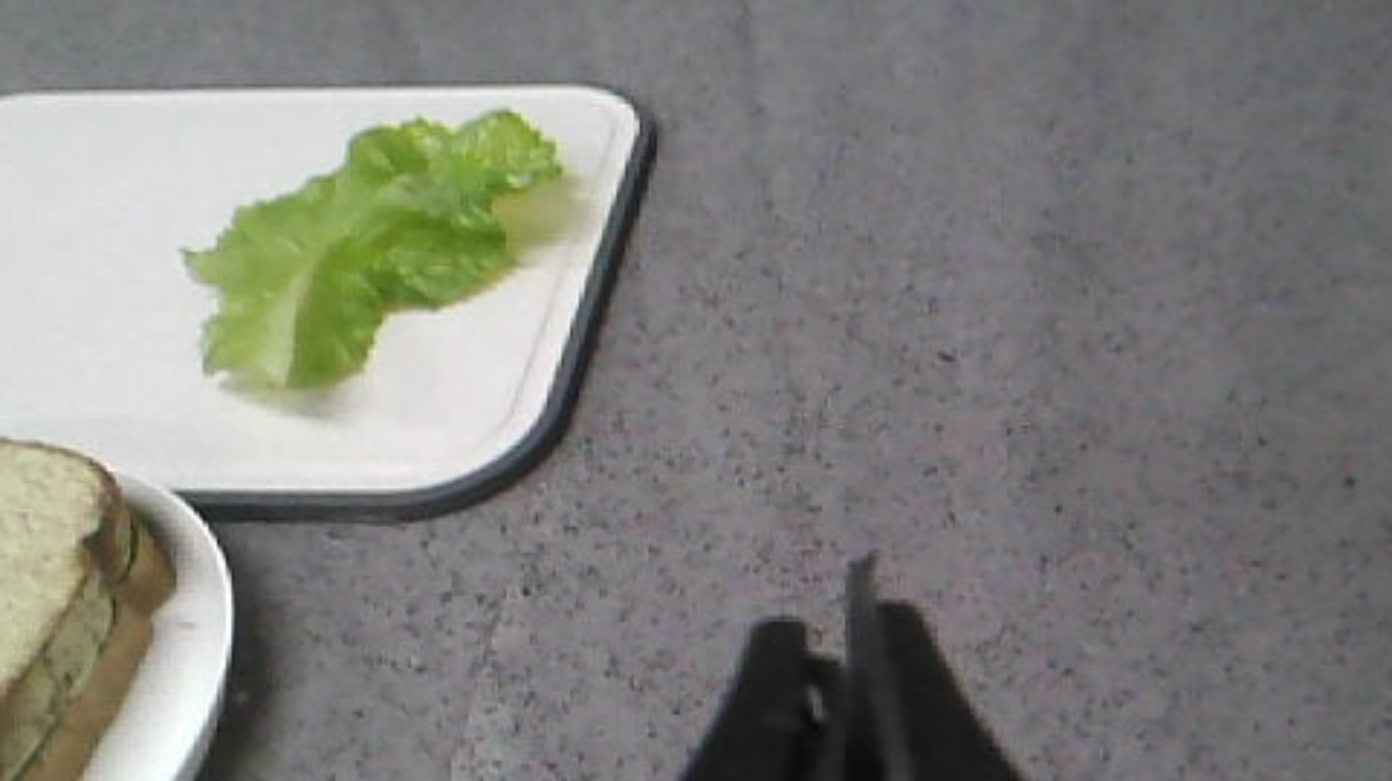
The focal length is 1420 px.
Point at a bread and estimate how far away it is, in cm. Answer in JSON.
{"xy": [33, 582], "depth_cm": 35.7}
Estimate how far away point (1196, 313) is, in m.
0.47
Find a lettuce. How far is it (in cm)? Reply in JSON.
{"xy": [400, 229], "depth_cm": 49.4}
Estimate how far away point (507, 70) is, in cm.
62.5
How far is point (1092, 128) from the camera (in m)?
0.56
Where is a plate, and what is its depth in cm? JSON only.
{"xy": [149, 756], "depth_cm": 35.5}
